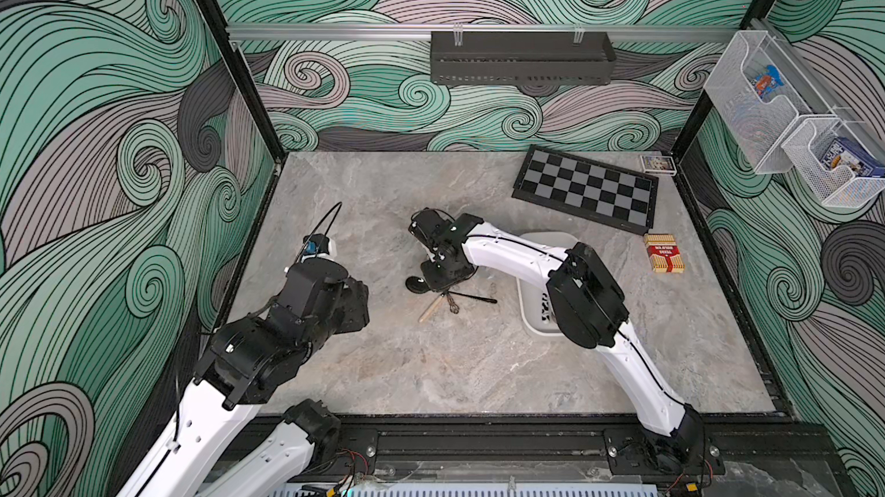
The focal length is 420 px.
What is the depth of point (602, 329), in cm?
59.0
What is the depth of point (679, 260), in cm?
98.8
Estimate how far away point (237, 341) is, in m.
0.444
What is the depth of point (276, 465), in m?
0.576
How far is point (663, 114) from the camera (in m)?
1.179
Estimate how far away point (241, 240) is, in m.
1.087
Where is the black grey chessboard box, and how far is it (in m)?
(562, 181), 1.120 m
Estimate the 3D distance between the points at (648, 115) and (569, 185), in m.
0.320
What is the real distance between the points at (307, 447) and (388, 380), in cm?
23.2
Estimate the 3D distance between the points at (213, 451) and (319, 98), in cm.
89.1
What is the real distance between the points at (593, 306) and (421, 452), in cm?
43.6
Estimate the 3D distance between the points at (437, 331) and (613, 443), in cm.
38.7
